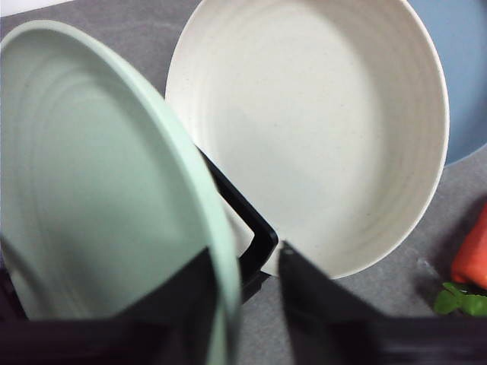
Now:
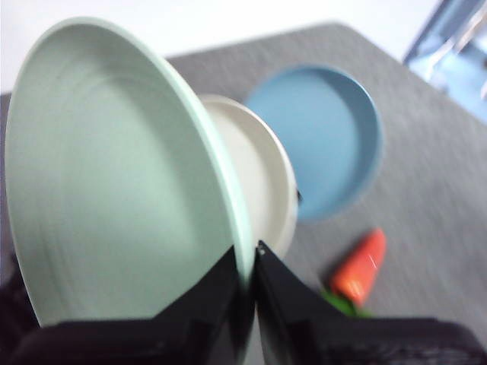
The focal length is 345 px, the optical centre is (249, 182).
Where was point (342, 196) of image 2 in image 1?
[474, 139]
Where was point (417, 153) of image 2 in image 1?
out of view
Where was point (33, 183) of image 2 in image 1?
out of view
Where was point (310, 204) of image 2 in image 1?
hidden
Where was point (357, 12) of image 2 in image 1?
out of view
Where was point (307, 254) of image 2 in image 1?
hidden
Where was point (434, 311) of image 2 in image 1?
out of view
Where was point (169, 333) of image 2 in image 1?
on the gripper
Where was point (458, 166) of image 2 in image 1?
out of view
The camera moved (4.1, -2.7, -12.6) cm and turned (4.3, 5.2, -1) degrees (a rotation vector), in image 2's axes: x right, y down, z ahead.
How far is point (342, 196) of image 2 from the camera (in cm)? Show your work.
Match in image 1: (474, 139)
Lens distortion: small
Without the rotation = (474, 139) rotated by (-4.3, -5.2, 1) degrees = (431, 170)
Shift in x = 431 - 342 = 89 px
Pixels from centre = 431 - 249 = 182 px
Depth = (focal length * move right - pixels from centre * move ahead) / shift = (345 * 4.1 - 182 * (-12.6)) / 89 = (1414.5 - (-2293.2)) / 89 = 3707.7 / 89 = 41.7 cm
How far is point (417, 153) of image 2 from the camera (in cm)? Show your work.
Match in image 1: out of view, so can't triangulate
Estimated depth ≈ 65.4 cm
